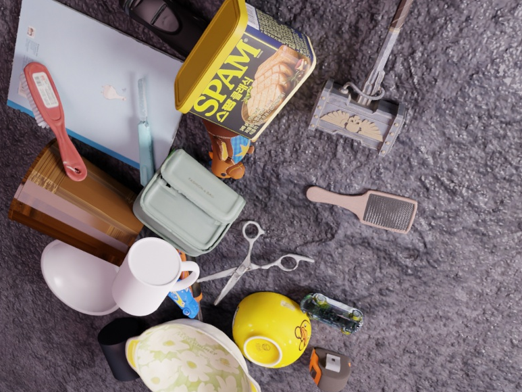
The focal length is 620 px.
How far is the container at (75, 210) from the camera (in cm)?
87.9
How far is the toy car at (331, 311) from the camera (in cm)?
87.4
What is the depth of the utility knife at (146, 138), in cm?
83.3
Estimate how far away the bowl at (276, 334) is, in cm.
91.2
